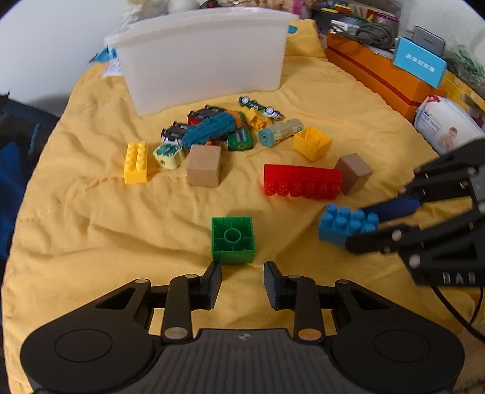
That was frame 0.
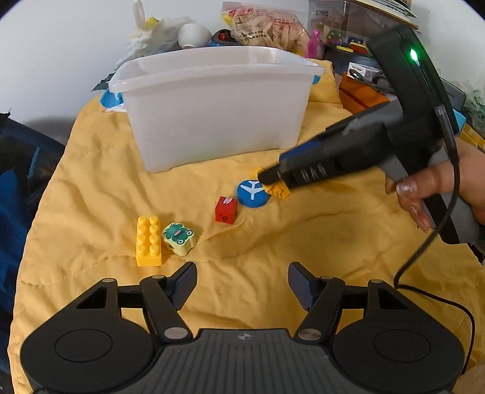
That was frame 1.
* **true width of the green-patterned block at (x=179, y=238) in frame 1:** 3.4 centimeters
